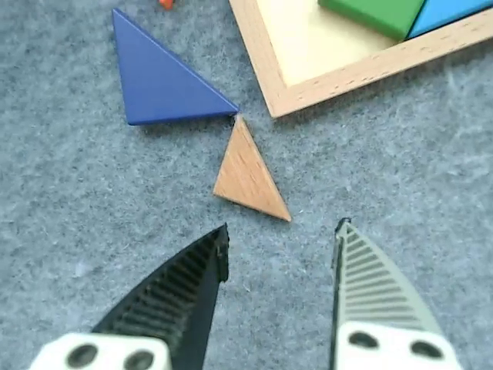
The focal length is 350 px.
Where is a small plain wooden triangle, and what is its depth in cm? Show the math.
Location: (246, 173)
Opposite edges: (213, 193), (267, 166)
Span in the image = √((267 - 213)² + (193 - 166)²) = 60 px
Actual span ≈ 2.7 cm
Depth = focal length × actual span / span in the image = 350 × 2.7 / 60 = 15.8 cm
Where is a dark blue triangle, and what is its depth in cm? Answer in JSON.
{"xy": [158, 77], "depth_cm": 14.1}
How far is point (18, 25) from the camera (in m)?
0.15
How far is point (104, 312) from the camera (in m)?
0.17
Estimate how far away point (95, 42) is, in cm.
15.2
